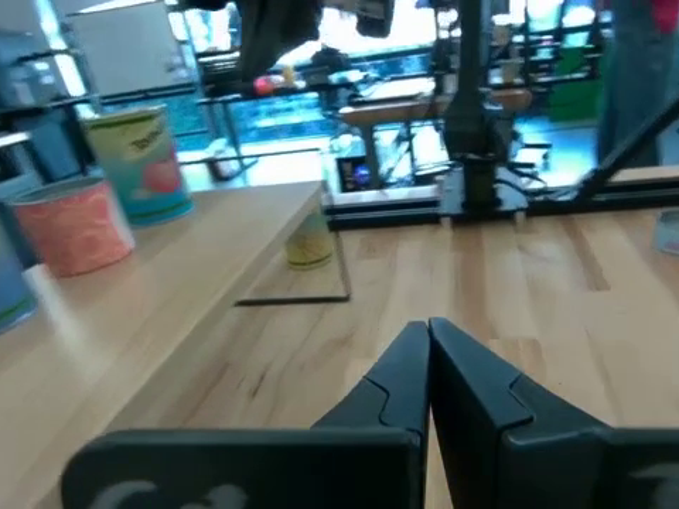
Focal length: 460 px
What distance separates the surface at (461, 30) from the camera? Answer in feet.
1.9
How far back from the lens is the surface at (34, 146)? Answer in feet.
11.9
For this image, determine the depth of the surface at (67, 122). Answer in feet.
12.6
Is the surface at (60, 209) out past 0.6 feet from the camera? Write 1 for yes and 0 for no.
1
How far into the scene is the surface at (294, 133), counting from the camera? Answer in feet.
12.4
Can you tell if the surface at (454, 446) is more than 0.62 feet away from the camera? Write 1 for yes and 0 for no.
0
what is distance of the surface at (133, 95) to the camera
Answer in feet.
13.0
